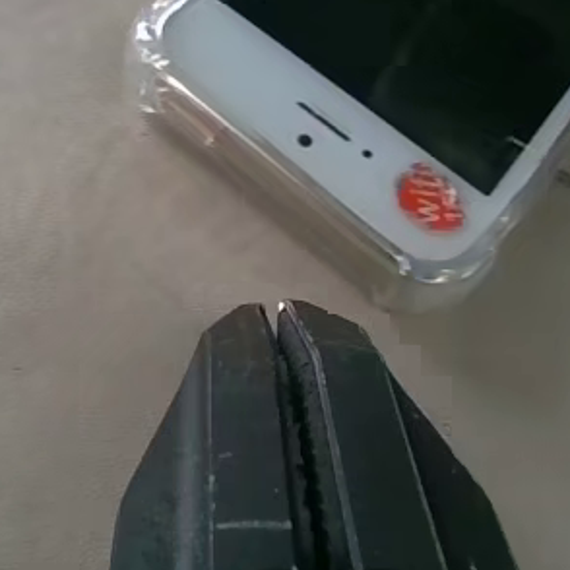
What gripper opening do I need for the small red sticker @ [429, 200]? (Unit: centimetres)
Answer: 1.1 centimetres, roughly.
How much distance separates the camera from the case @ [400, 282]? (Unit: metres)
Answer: I'd estimate 0.108 metres.
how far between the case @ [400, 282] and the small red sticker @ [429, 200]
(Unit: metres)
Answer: Estimated: 0.013 metres.
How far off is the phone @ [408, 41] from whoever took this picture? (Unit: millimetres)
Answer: Roughly 120 millimetres from the viewpoint.
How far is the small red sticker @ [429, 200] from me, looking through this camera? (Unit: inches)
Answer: It's about 4.3 inches away.
